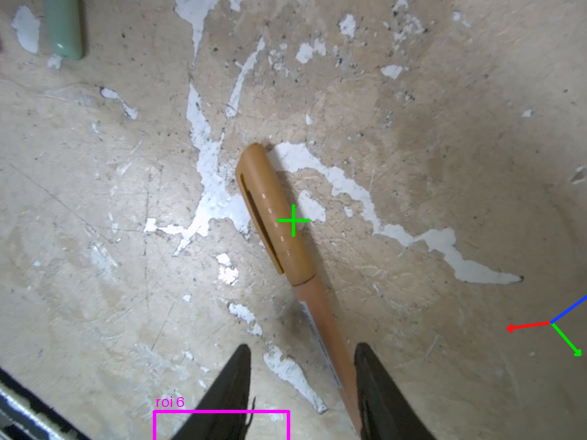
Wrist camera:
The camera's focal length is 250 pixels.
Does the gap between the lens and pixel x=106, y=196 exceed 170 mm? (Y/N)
N
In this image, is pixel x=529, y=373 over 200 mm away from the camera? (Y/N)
N
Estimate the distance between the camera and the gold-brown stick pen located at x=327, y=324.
109 mm
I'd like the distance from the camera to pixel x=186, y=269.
118 mm
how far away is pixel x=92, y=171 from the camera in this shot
114 mm
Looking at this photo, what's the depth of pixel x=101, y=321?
121 mm
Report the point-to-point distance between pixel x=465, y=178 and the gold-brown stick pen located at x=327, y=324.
89 mm
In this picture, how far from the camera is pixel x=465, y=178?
113 mm
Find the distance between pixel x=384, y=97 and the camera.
110 mm
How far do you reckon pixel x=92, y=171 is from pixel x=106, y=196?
12 mm
